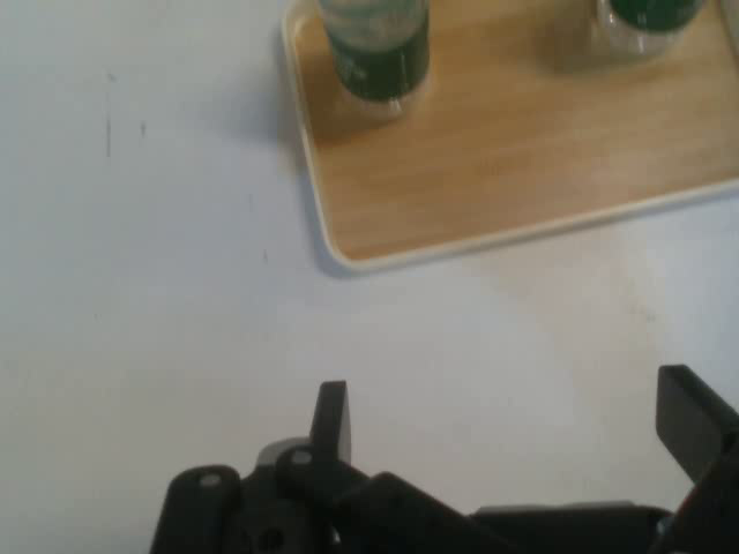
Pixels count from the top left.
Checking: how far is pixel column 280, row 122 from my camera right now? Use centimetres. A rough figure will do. About 47 cm from the camera.
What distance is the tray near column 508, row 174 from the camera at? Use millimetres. Around 456 mm.
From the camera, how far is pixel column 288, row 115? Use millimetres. 472 mm or so.
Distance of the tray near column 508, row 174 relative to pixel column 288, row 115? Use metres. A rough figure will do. Somewhere around 0.15 m.
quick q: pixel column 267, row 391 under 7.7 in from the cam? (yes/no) No.
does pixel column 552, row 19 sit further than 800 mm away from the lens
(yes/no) No.
